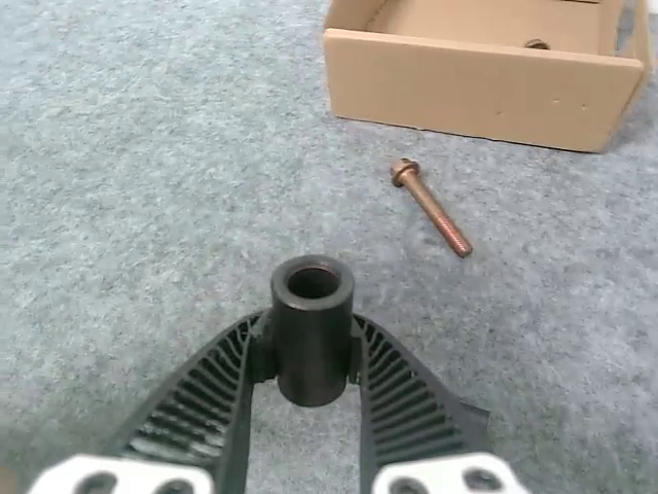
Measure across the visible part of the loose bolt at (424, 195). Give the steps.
True size ≈ 7.1 cm
Endpoints: (396, 163), (471, 246)
Apparent size = √((471 - 396)² + (246 - 163)²) = 112 px
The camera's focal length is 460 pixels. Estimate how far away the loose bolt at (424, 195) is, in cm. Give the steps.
Depth = focal length · true size / apparent size = 460 · 7.1 / 112 = 29.2 cm
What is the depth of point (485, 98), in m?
0.29
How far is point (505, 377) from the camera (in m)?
0.23
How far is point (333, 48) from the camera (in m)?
0.30
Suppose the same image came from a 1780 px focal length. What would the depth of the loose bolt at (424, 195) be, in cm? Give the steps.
Depth = focal length · true size / apparent size = 1780 · 7.1 / 112 = 112.8 cm
